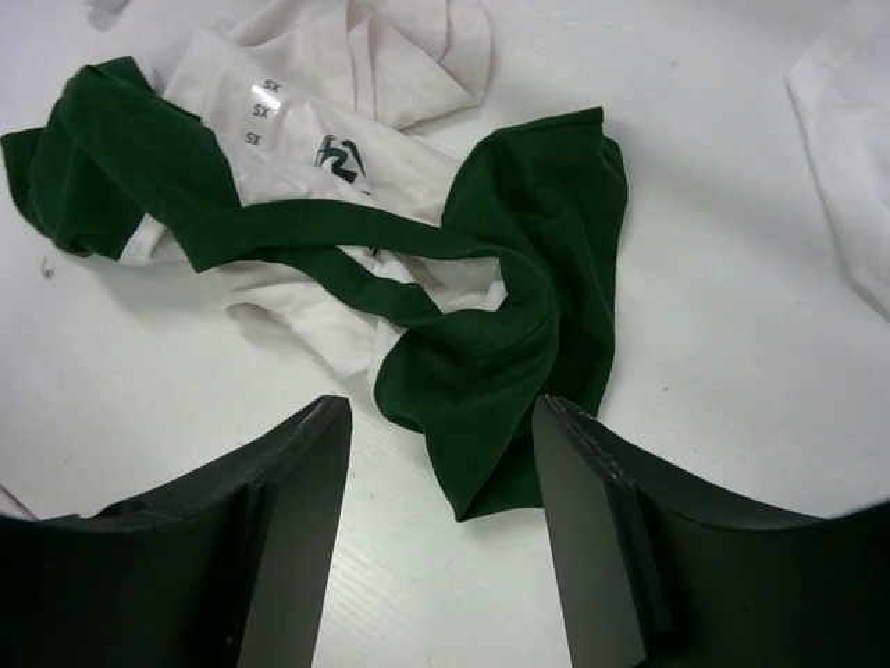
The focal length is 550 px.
How big is the gap between the gripper tips and the plain white cloth garment near (839, 84)?
=> 348 mm.
